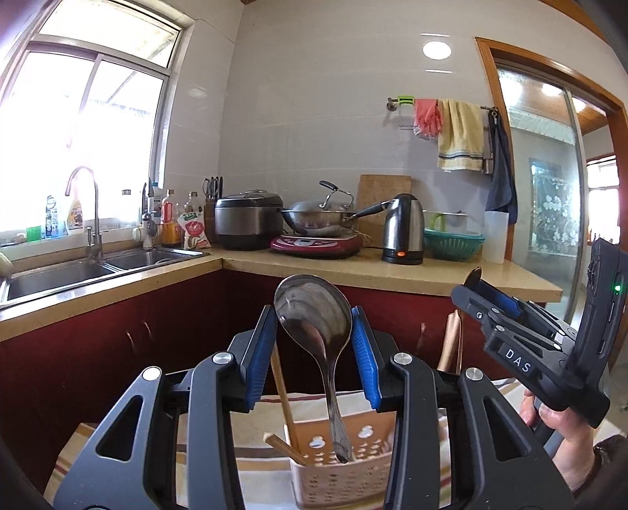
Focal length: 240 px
[INFO] 3D dist the silver spoon at [314, 314] to the kitchen counter at [393, 275]: 54.7 cm
[INFO] 3D dist point [272, 428] to point [310, 211]: 69.7 cm
[INFO] 3D dist point [173, 330] to point [237, 373]: 68.7 cm
[INFO] 3D dist point [230, 181] to point [342, 392]: 140.4 cm
[INFO] the silver spoon at [314, 314] z distance from camera: 11.5 cm
[INFO] viewer distance to point [287, 362]: 77.8 cm
[INFO] the kitchen counter at [393, 275] observed depth: 61.9 cm
